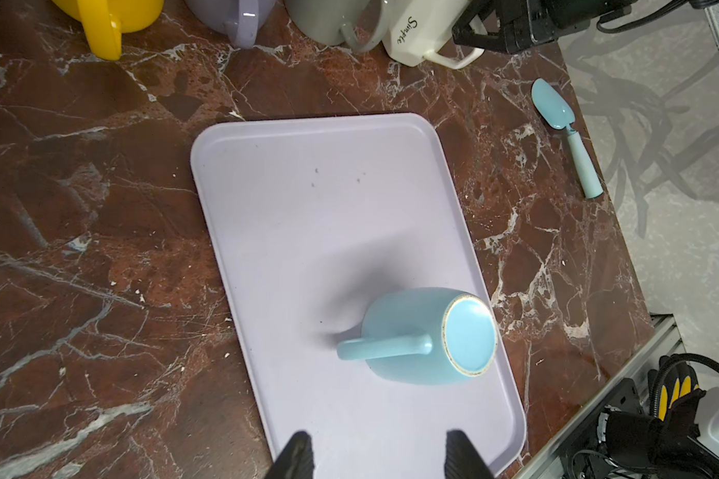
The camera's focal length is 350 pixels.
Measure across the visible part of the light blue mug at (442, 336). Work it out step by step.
Actual span ≈ 11.9 cm
Edge pixels: (362, 336), (497, 336)
Span in pixels = 497 − 362 = 135 px
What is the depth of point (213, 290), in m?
0.277
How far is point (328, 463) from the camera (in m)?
0.295
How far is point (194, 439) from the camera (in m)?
0.254
